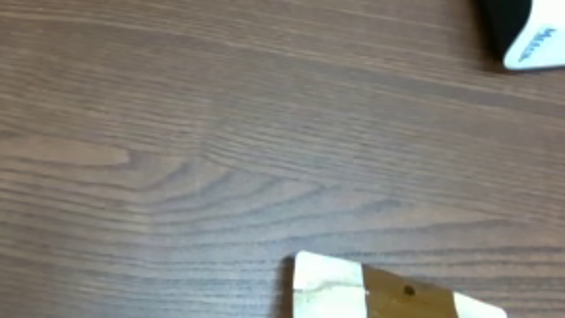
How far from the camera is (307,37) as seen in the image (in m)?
0.47

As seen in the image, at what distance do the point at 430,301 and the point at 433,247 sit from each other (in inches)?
1.72

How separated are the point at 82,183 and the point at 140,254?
6.0 cm

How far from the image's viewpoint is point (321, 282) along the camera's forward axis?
393 mm

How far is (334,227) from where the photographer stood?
431mm

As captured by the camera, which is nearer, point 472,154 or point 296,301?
point 296,301

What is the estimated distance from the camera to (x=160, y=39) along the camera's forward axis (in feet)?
1.43

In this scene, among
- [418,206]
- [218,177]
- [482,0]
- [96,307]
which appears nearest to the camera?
[96,307]

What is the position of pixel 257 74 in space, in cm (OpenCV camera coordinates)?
(-2.0, -5.8, 44.7)

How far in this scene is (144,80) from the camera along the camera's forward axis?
0.42 meters

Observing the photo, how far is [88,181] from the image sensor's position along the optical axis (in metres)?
0.39

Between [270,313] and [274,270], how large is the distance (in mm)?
28

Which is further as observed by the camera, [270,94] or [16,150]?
[270,94]

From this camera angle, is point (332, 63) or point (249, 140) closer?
point (249, 140)

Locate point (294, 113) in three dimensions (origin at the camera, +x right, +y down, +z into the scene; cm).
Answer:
(0.6, -3.0, 44.6)

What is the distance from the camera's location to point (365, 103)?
463mm

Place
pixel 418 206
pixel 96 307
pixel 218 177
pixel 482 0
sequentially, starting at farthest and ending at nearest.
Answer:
1. pixel 482 0
2. pixel 418 206
3. pixel 218 177
4. pixel 96 307

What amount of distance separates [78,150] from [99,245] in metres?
0.06

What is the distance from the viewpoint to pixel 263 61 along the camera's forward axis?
451mm

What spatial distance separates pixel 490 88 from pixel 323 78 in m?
0.12

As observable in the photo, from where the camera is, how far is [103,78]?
0.42 metres

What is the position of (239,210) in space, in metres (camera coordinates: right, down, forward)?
(-0.029, 0.034, 0.417)

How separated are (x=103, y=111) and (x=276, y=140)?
0.387ft
